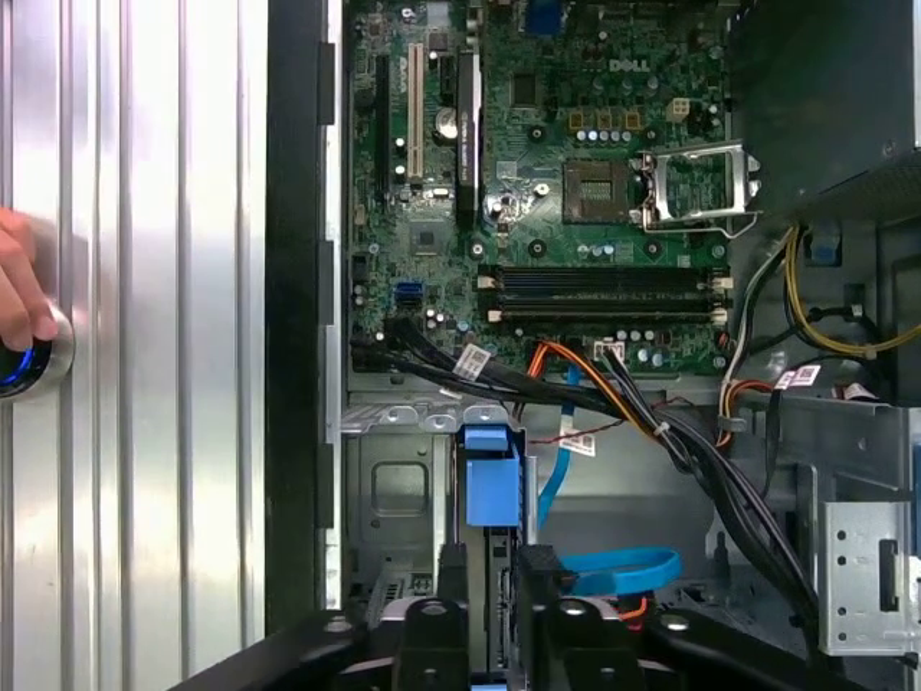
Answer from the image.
object width the blue bracket at (494, 478) - 0.8 in
length (the blue bracket at (494, 478)) - 1.6 in
depth of the motherboard - 14.6 in
